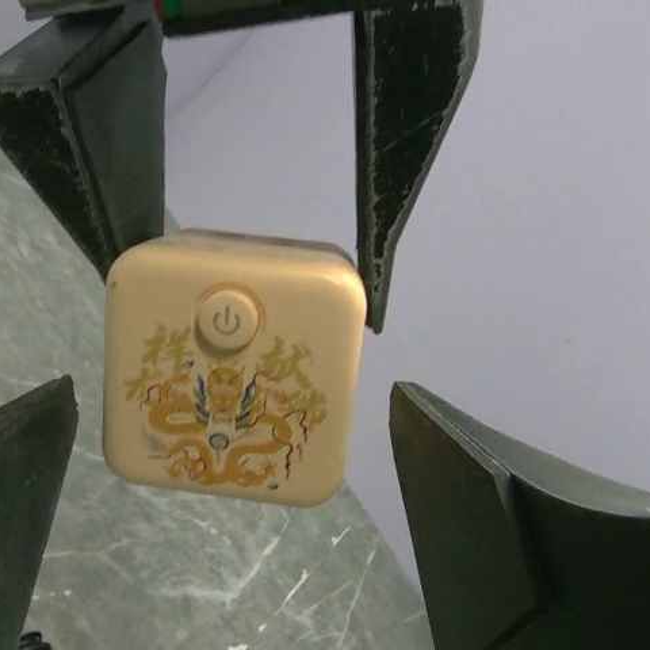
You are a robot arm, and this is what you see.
[request] How distant is the power button located at <226, 312> from the gripper fingertips in metres?
[reply] 0.034 meters
